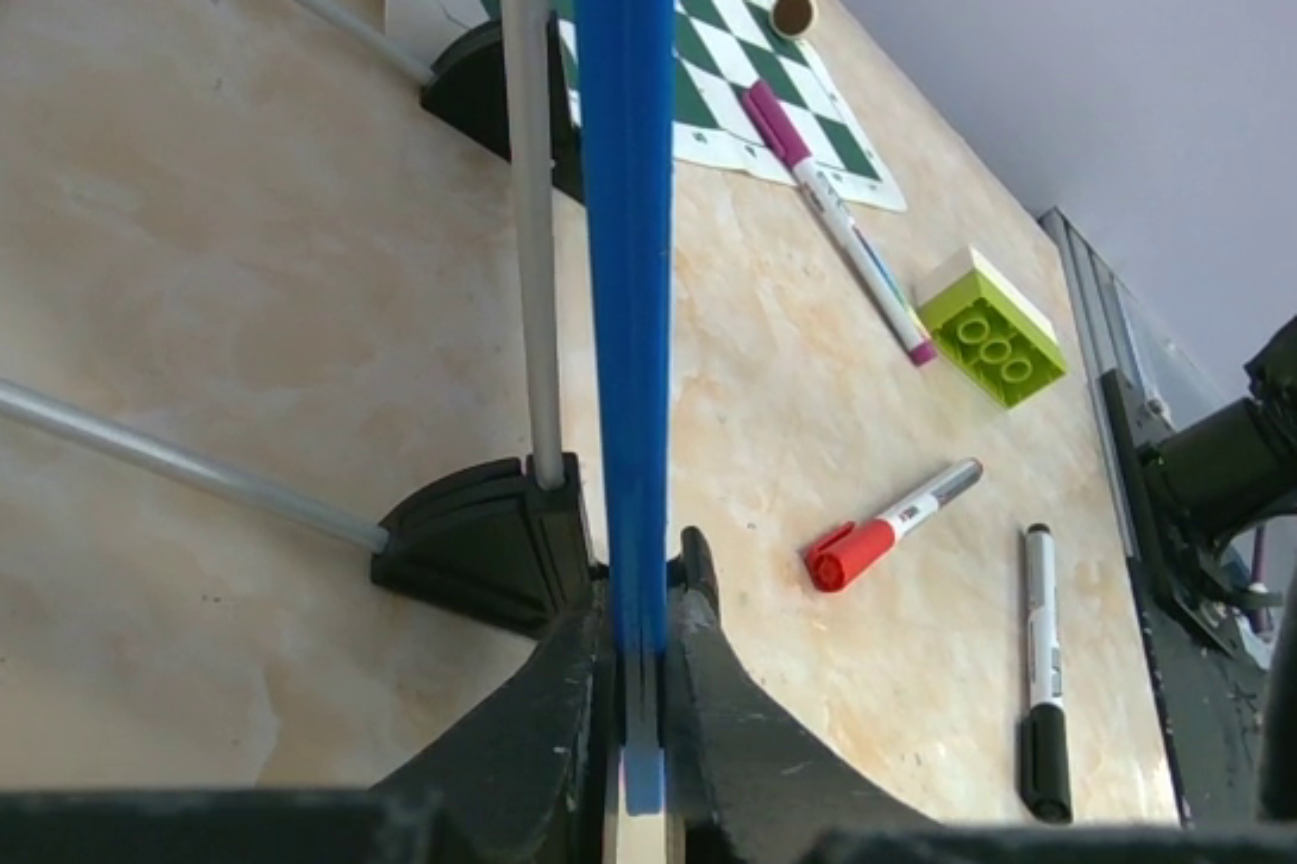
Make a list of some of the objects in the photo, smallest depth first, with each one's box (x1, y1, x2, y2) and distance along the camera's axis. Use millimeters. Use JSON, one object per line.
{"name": "red marker", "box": [804, 459, 983, 593], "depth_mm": 290}
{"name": "black marker", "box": [1019, 524, 1071, 824], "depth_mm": 317}
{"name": "purple marker", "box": [740, 81, 938, 367], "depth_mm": 448}
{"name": "green toy block", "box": [914, 248, 1066, 409], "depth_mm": 450}

